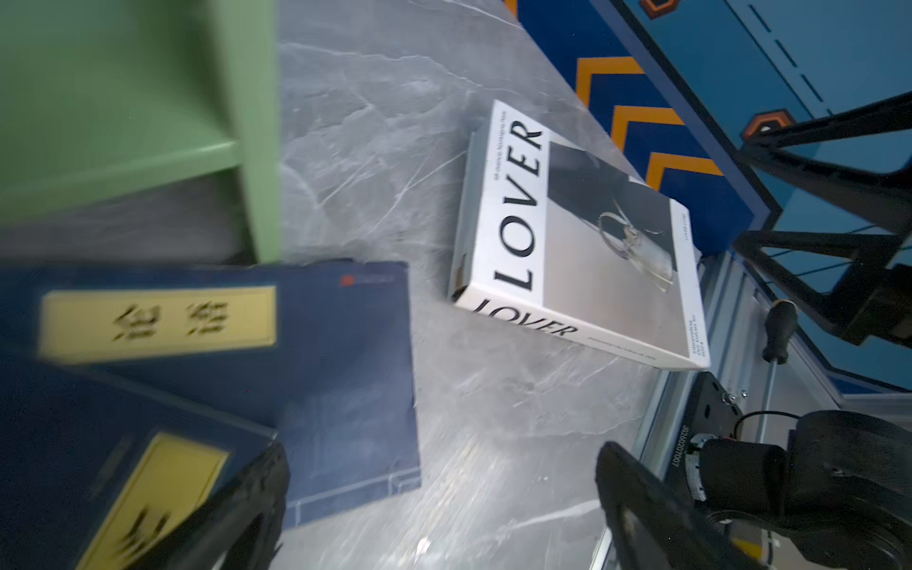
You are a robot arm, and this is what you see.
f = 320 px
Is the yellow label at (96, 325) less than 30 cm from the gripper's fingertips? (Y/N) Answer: Y
